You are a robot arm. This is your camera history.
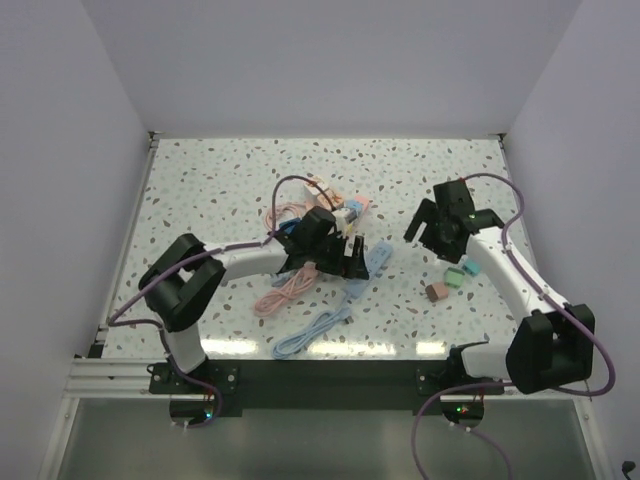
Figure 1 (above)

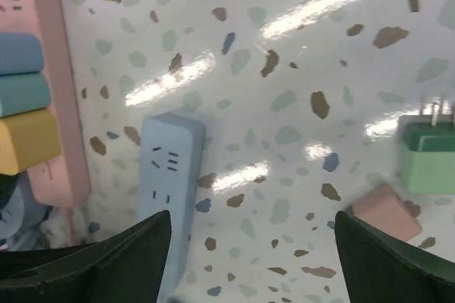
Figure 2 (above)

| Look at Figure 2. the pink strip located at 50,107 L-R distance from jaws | Left 6.4 inches |
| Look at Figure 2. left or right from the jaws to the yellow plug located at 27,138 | Left |
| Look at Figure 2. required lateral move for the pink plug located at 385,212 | Right |
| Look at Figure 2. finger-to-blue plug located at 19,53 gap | 8.0 inches |
